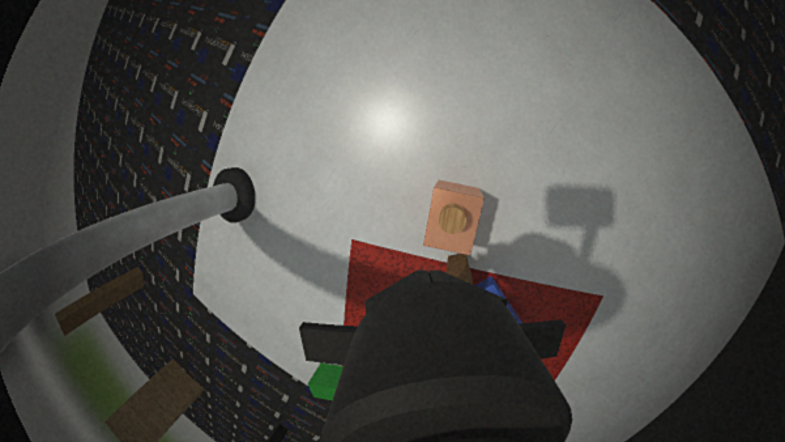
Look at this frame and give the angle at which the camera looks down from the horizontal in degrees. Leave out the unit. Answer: 70
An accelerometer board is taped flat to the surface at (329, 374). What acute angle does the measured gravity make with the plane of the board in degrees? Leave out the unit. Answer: 0
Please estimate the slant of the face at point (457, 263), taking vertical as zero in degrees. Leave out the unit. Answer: 0
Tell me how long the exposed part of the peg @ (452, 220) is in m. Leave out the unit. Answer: 0.021
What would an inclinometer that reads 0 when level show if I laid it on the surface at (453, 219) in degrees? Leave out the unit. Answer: 0
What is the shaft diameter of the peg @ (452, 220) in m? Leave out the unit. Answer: 0.025
